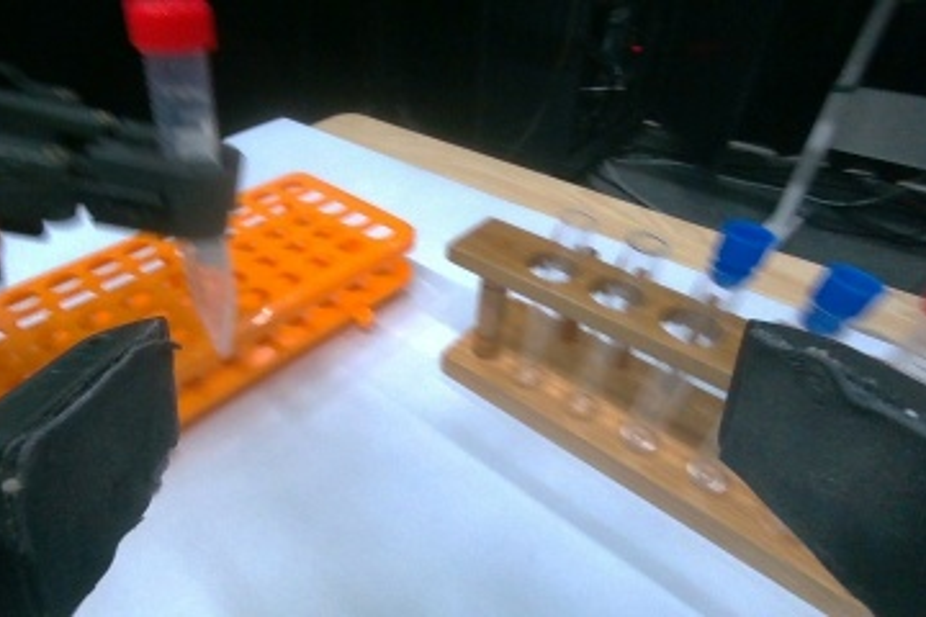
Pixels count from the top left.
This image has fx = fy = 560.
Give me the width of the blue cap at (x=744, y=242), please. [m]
The real width of the blue cap at (x=744, y=242) is roughly 0.015 meters.
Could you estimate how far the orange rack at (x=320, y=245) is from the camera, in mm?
The orange rack at (x=320, y=245) is at a depth of 329 millimeters.
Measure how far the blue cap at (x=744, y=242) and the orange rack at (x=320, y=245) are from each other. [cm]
The segment joining the blue cap at (x=744, y=242) and the orange rack at (x=320, y=245) has a length of 21.6 centimeters.
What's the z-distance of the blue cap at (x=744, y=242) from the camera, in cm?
The camera sees the blue cap at (x=744, y=242) at a depth of 18.4 centimeters.
